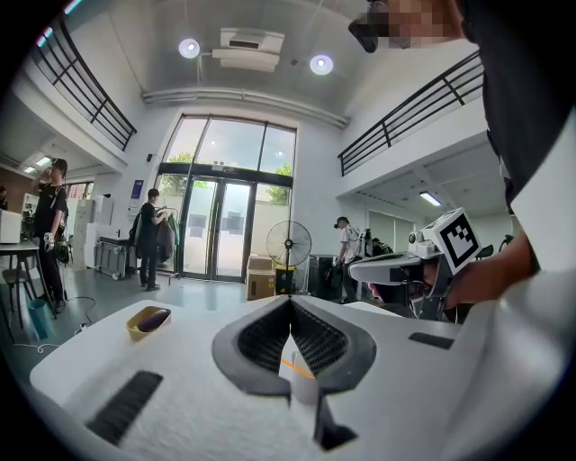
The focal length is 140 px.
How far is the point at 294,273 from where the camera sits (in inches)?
123.05

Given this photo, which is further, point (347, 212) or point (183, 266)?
point (347, 212)

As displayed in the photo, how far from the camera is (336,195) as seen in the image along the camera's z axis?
372.0 cm

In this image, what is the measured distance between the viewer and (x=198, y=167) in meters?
2.932

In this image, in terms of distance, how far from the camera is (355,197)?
3.930m

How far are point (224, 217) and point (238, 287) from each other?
1.693 metres

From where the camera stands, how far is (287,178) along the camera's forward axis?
11.750 ft

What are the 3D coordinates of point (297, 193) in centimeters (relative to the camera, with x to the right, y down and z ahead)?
(22.3, -93.9, 344.0)

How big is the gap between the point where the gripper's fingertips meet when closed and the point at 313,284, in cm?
288.3

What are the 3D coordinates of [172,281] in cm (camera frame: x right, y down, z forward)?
(-257.1, 114.9, 236.1)

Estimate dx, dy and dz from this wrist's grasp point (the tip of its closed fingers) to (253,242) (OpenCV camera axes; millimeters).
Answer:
(-888, 275, 3201)

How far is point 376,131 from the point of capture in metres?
2.450

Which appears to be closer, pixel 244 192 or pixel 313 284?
pixel 313 284

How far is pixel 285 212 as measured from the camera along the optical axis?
3601 mm

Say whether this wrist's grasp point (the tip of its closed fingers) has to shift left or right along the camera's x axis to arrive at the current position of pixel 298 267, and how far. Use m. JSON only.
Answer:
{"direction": "right", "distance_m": 0.218}

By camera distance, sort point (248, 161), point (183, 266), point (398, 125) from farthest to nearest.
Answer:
point (248, 161) > point (183, 266) > point (398, 125)

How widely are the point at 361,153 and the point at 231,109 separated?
3.870m

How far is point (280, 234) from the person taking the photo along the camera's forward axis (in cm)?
265.1

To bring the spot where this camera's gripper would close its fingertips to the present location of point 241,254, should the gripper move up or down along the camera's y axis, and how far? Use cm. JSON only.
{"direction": "down", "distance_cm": 55.8}

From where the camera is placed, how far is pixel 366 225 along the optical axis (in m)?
3.966

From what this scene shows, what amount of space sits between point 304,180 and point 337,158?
1.446 m

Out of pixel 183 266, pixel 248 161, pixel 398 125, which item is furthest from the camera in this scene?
pixel 248 161

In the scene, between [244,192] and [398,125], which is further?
[244,192]

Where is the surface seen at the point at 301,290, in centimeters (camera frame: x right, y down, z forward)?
(29.1, 145.2, 307.3)

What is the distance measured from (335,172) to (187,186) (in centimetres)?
406.9

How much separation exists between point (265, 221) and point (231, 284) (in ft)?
5.762

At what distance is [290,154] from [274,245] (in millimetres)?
2786
